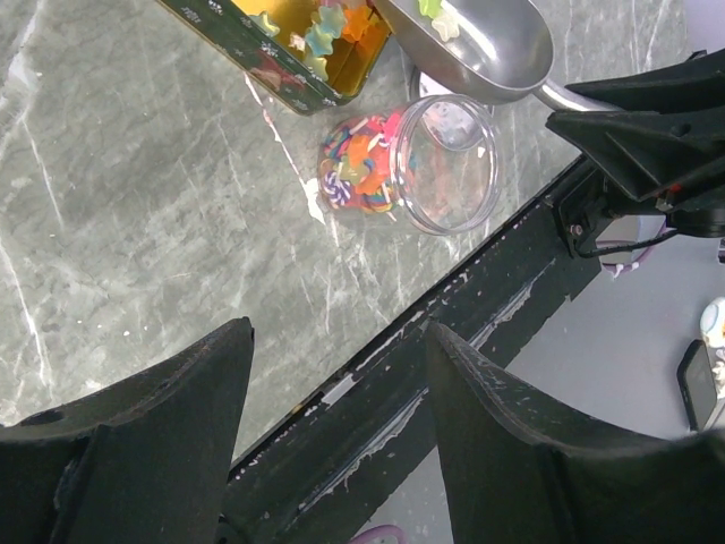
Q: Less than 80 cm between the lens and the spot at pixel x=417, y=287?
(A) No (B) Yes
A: (B) Yes
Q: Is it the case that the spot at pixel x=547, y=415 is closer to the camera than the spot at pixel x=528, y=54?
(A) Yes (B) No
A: (A) Yes
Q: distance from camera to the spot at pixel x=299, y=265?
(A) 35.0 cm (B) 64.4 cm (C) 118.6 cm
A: (A) 35.0 cm
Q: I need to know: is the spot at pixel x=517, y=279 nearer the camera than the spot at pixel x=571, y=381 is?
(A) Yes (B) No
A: (A) Yes
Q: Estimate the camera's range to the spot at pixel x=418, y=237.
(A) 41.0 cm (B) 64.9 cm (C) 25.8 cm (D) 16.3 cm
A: (A) 41.0 cm
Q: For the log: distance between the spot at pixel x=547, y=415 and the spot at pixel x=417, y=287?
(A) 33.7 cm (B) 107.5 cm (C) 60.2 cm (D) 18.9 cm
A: (A) 33.7 cm
